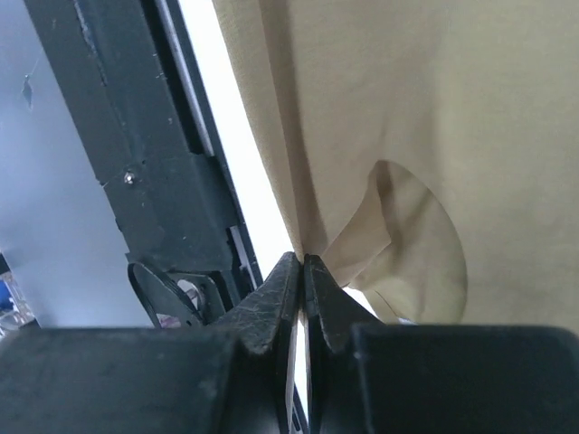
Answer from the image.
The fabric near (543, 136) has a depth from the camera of 14 centimeters.
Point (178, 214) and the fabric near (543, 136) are 25 centimeters apart.
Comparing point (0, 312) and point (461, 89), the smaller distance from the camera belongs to point (461, 89).
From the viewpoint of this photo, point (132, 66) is 27 centimeters away.
